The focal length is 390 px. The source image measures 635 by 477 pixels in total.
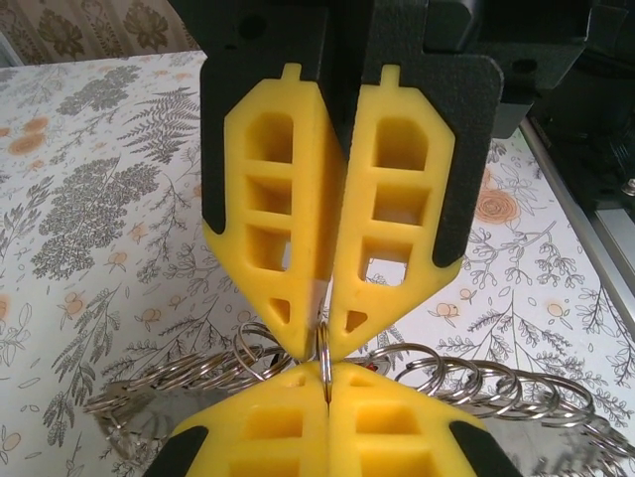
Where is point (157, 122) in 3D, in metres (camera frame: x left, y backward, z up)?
(0.188, -0.442, 0.134)

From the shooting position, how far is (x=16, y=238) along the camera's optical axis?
0.336m

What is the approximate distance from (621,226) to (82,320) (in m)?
0.400

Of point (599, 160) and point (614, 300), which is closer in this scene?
point (614, 300)

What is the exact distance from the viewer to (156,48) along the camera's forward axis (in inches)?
24.33

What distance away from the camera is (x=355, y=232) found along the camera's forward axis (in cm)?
8.1

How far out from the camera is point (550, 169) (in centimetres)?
33.1

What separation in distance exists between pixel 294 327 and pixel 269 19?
67 mm

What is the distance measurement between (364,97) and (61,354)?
0.915 feet

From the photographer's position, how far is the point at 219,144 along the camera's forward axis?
0.085 meters

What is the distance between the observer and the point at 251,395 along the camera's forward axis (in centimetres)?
7.4

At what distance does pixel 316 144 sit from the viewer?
8.2cm

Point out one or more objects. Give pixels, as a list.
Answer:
- keyring (466, 382)

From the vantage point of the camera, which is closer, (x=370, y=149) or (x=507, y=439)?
(x=370, y=149)

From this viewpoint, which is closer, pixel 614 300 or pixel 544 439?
pixel 544 439

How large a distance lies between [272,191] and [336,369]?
1.71 inches

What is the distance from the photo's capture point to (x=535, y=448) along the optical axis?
0.181 metres

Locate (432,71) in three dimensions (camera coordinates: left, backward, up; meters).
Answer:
(-0.021, -0.072, 0.031)
